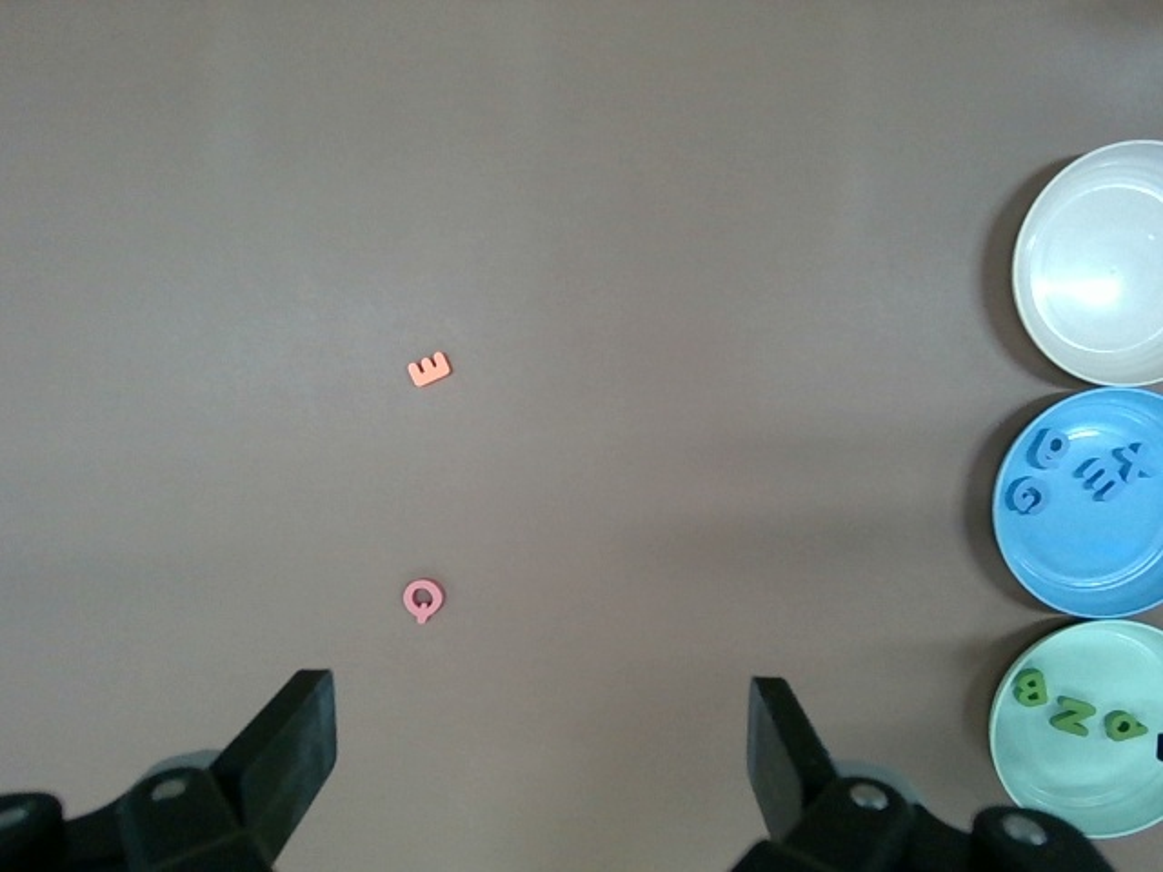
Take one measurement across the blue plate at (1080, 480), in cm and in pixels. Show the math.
True span ≈ 18.9 cm
Edge pixels: (1077, 395), (1077, 614)
Apparent span = 614 - 395 = 219 px
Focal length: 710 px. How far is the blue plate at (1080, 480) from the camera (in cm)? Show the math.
Distance = focal length · true span / apparent span = 710 · 18.9 / 219 = 61.3 cm
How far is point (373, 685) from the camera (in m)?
0.619
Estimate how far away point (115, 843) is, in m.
0.102
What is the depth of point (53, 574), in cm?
60.6
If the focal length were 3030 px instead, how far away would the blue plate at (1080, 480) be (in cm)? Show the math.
Distance = focal length · true span / apparent span = 3030 · 18.9 / 219 = 261.5 cm
